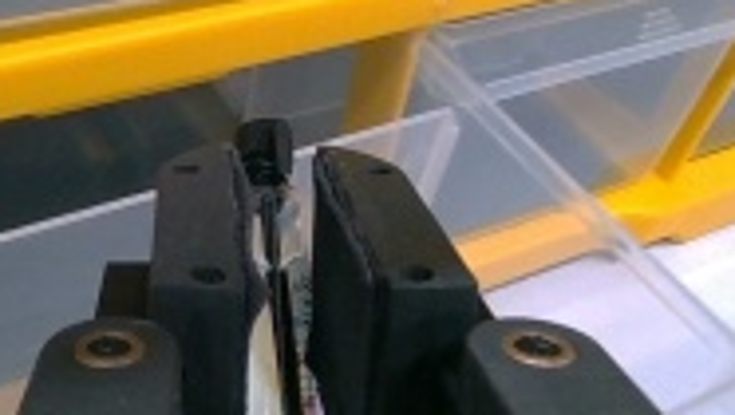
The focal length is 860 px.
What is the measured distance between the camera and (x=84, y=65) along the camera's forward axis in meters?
0.133

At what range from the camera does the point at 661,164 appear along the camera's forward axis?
29.3cm

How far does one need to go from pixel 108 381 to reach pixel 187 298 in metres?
0.013

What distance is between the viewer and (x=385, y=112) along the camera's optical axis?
0.186 metres

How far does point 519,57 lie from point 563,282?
11.3 cm

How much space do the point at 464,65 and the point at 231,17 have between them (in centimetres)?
5.6

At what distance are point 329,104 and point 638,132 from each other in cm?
12.0

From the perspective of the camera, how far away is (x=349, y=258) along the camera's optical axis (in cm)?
8.9

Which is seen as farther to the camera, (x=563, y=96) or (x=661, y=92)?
(x=661, y=92)

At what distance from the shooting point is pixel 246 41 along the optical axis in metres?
0.149

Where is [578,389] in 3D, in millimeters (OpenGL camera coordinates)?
(17, -15, -73)

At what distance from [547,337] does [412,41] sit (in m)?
0.104

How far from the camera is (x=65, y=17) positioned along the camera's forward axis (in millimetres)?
131

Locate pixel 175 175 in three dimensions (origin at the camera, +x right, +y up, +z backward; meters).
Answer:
(-0.023, 0.004, -0.100)

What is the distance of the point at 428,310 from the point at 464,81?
3.66 inches

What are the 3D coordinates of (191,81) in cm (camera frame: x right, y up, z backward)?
(-3.3, 2.3, -15.5)

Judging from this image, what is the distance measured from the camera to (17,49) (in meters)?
0.127

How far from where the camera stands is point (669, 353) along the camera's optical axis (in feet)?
0.892

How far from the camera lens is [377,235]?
9.0 cm
